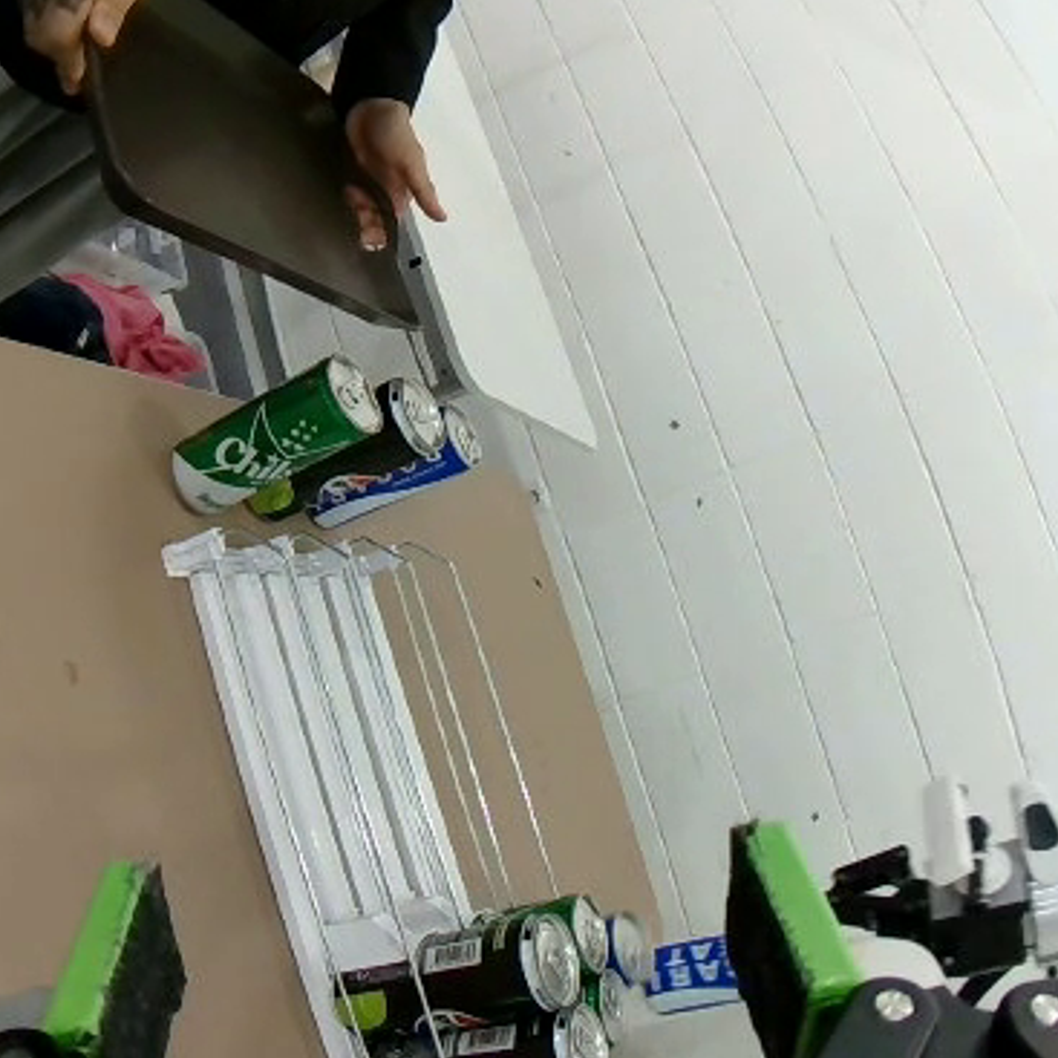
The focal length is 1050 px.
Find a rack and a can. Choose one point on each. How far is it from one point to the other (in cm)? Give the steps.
Rack: at (347, 650), depth ≈ 73.2 cm
Can: at (321, 410), depth ≈ 58.2 cm
Offset across the image ≈ 15.0 cm
Depth offset = 73.2 − 58.2 = 15.0 cm
Total distance = √(offset across the image² + depth offset²) = √(15.0² + 15.0²) = 21.2 cm
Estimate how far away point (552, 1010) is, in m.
0.525
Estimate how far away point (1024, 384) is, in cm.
189.7
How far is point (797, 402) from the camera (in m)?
2.067
